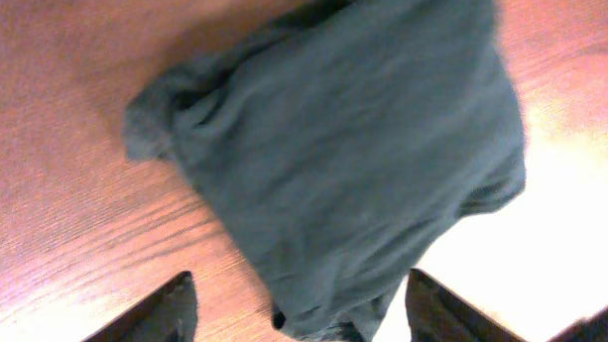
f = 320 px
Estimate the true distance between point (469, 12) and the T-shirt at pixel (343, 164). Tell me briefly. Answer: About 115 millimetres.
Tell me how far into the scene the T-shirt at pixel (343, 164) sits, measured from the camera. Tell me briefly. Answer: Approximately 187 millimetres.
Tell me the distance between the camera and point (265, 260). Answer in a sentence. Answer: I'd say 194 millimetres.
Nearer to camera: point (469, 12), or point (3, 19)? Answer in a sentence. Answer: Point (3, 19) is closer.
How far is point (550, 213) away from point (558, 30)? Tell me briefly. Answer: Somewhere around 167 millimetres.
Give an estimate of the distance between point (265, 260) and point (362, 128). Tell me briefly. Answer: 97 millimetres or so.
